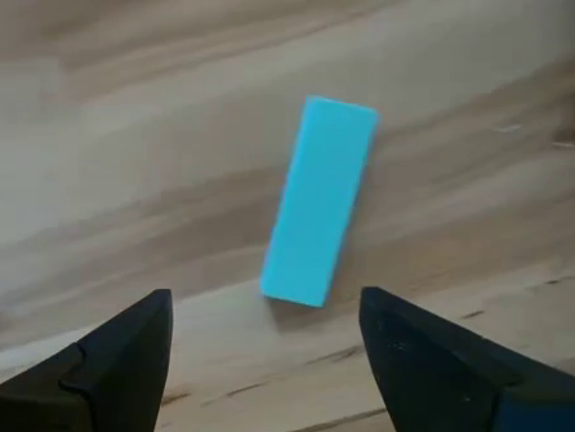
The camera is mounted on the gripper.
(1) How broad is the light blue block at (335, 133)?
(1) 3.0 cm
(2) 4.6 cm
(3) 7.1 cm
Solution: 1
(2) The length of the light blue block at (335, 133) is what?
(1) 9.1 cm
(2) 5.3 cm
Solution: 1
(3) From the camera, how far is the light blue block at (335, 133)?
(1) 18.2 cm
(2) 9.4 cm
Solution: 1
